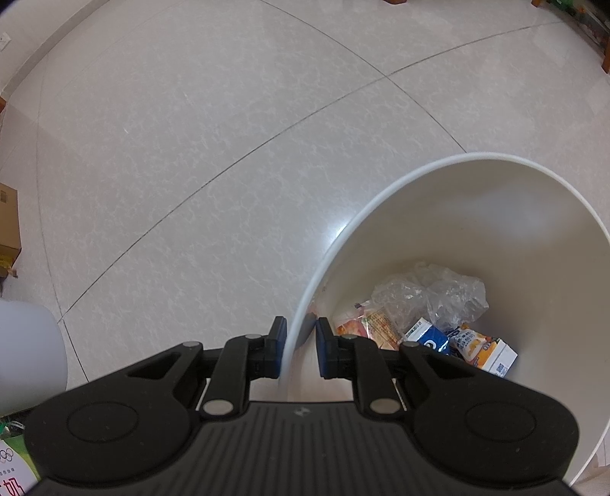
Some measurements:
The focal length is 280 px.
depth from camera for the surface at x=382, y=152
39.4 centimeters or so.
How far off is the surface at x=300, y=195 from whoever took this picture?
Maybe 39.2 centimeters.
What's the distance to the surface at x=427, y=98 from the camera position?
About 40.9 centimeters from the camera.
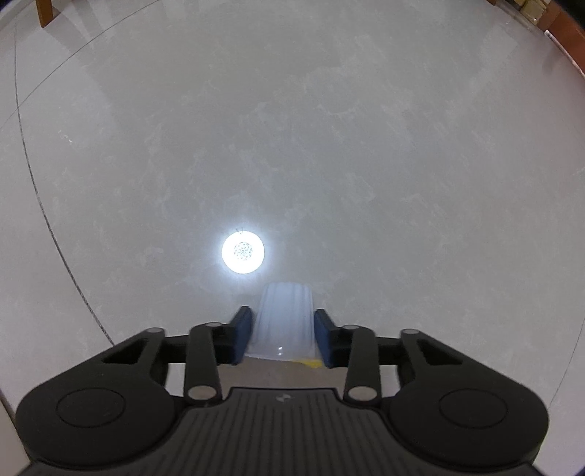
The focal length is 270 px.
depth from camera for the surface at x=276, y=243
17.3 centimeters or so.
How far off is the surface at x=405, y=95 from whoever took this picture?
Maybe 20.6 centimeters.
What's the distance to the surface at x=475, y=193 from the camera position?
About 18.8 centimeters from the camera.
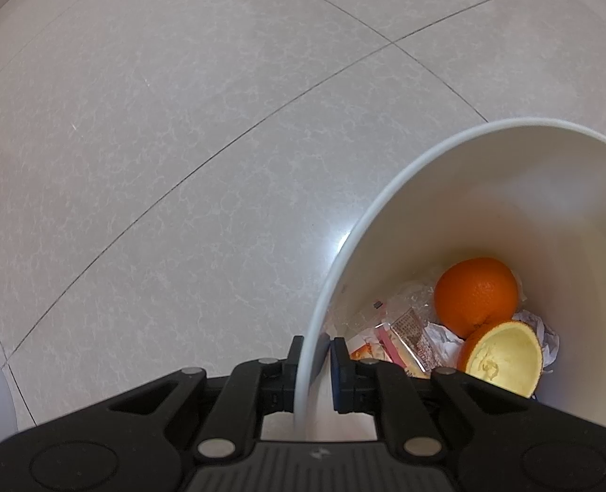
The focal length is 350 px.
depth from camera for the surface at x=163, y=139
43.0 centimeters or so.
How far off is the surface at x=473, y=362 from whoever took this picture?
Maybe 21.4 centimeters.
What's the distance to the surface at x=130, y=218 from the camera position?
About 40.4 centimeters from the camera.
